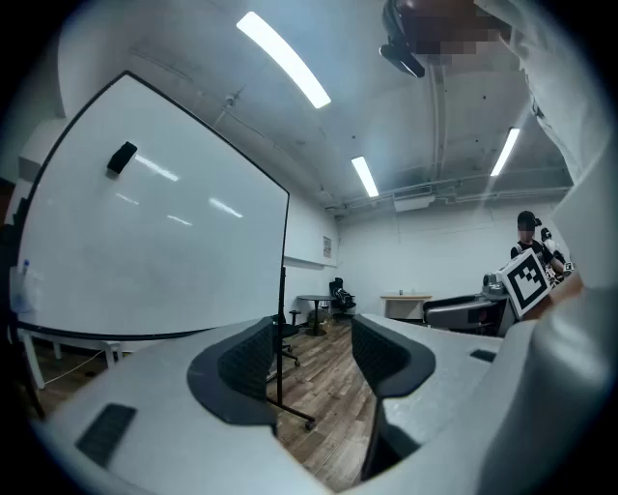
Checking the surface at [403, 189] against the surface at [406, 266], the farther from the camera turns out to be the surface at [406, 266].
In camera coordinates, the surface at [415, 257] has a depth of 11.5 ft.
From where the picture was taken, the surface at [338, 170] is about 9.9 ft away.
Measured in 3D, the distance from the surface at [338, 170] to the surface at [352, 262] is 8.8 ft.
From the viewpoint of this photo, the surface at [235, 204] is 2.2 ft away.
